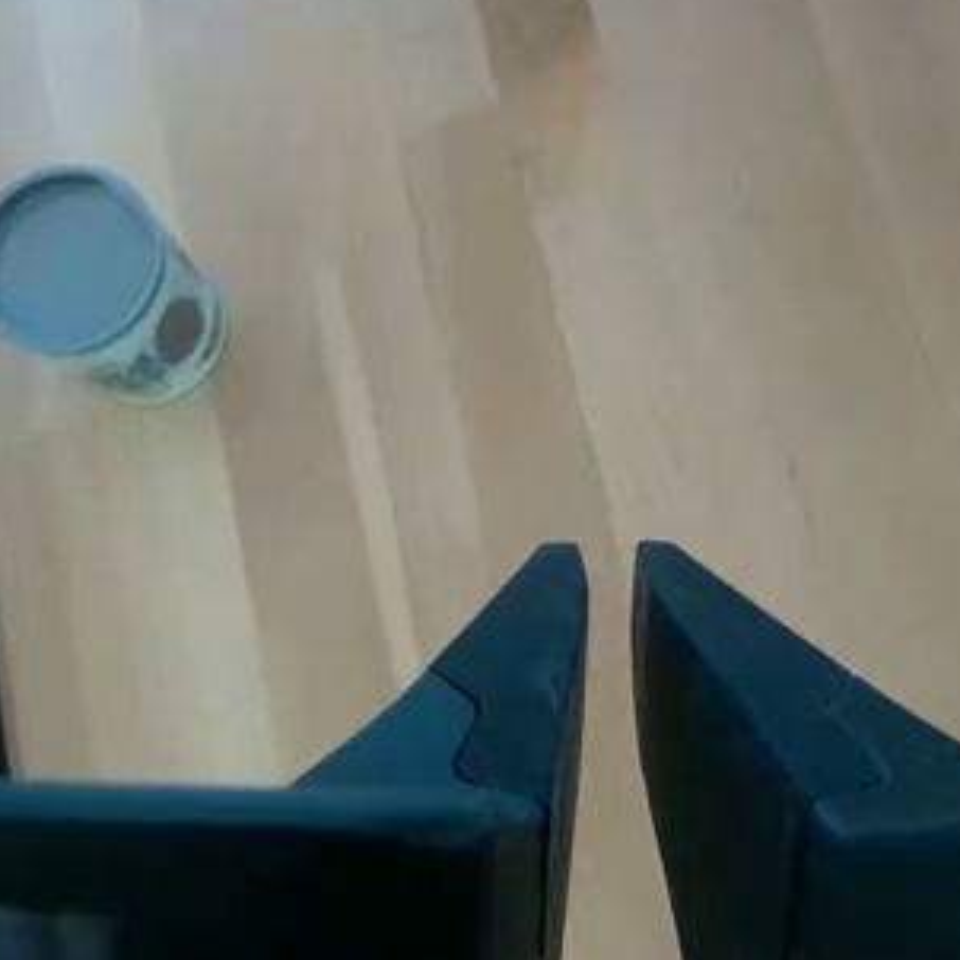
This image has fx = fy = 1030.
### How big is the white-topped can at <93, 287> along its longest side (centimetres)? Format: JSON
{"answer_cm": 9.7}

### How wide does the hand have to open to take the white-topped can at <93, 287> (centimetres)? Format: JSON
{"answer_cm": 6.0}

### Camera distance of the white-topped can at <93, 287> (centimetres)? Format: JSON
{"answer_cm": 34.0}

